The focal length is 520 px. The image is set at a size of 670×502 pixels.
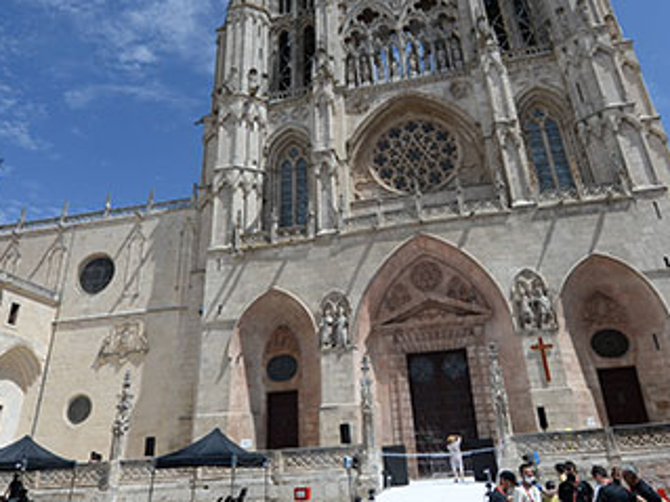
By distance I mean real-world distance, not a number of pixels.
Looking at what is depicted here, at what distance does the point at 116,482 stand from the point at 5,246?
1556 centimetres

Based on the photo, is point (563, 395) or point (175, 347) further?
point (175, 347)

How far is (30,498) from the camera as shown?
15.8m

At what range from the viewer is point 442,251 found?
1839 centimetres

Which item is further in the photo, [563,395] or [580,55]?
[580,55]

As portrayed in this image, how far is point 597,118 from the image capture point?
18842 millimetres

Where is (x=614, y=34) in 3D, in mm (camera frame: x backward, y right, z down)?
(-20427, 11682, -9063)

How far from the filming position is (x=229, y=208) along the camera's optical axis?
70.1 ft

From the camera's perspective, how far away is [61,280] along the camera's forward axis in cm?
2443

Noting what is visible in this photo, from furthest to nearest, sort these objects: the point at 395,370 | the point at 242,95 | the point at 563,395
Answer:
the point at 242,95 > the point at 395,370 > the point at 563,395

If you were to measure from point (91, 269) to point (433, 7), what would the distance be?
20.7 meters

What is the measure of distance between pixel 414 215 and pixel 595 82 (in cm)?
877

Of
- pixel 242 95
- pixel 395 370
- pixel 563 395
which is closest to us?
pixel 563 395

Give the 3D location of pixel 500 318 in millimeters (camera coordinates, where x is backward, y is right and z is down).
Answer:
(-17391, 5566, 2146)

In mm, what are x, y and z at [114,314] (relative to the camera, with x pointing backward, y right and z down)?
(-22993, -9200, 2503)

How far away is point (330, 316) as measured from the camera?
18264 millimetres

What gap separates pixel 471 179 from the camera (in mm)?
21125

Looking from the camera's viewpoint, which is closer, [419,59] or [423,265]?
[423,265]

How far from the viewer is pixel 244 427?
62.0ft

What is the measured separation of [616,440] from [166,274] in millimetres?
17781

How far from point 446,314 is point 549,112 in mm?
9846

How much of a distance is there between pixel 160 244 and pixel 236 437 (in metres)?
9.47

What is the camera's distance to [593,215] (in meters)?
17.2
